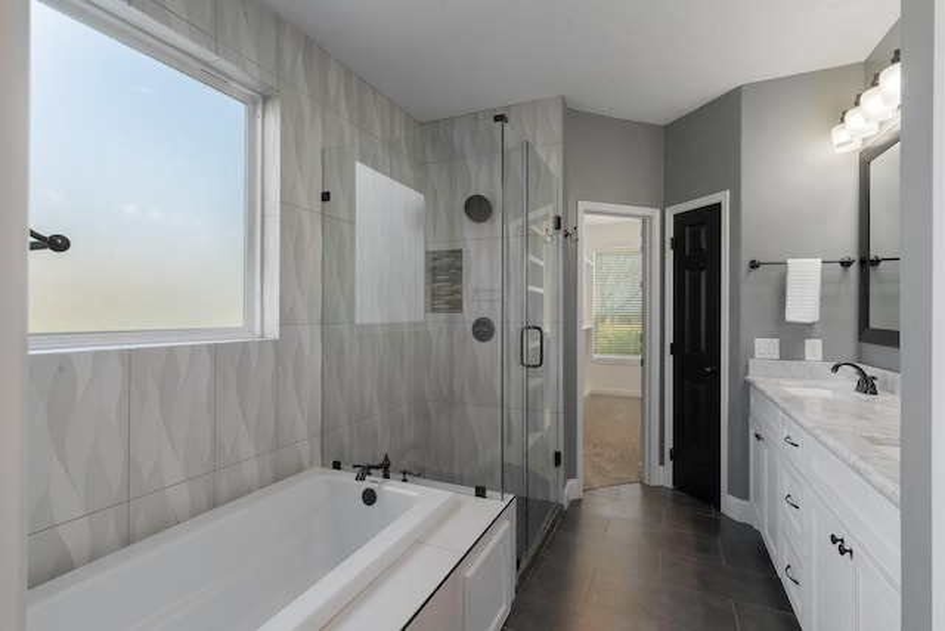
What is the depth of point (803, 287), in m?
2.59
